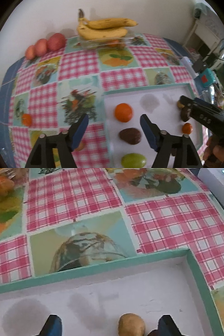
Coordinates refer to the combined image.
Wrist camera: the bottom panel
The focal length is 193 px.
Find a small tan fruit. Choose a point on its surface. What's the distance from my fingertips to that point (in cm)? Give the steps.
Where the fingertips would meet: at (110, 322), depth ≈ 12.9 cm
Small tan fruit: at (131, 327), depth ≈ 15.4 cm
Forward = object depth - fingertip depth = 15.4 - 12.9 = 2.5 cm
Right of the fingertips ≈ 1.8 cm
Down from the fingertips ≈ 1.2 cm
Distance = √(forward² + right² + down²) = √(2.5² + 1.8² + 1.2²) = 3.3 cm
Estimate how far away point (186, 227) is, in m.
0.21
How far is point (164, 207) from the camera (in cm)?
22.3
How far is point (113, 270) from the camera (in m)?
0.18
